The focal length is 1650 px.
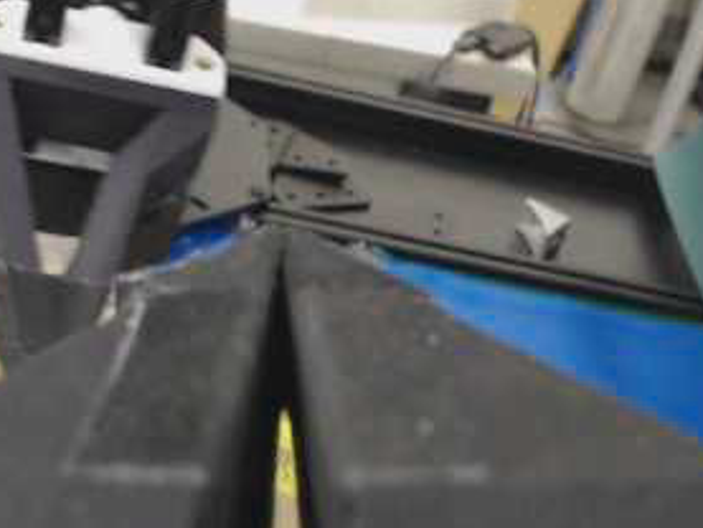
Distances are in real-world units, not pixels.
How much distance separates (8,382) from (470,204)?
0.828m

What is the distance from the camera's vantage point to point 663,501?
95mm

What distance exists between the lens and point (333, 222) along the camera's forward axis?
0.863 metres

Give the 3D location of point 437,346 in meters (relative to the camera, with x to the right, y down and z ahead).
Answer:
(0.006, 0.006, 0.124)

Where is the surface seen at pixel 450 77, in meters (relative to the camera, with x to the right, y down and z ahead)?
(0.075, -0.141, 1.246)

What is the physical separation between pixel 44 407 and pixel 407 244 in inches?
29.70

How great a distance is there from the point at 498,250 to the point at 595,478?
2.628 ft

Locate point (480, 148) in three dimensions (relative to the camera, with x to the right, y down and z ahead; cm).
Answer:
(7.8, -7.0, 99.4)

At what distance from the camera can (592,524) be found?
9.3 cm

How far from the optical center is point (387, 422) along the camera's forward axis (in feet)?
0.342

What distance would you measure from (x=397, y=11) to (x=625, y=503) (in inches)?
46.67

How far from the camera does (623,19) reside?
9.531 ft

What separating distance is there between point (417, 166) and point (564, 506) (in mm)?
870

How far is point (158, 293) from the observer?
135 millimetres

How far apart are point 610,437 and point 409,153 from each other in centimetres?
87.1

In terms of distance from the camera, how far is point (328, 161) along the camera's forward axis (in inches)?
36.42

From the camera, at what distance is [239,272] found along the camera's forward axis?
0.141m

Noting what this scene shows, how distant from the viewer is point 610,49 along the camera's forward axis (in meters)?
2.937
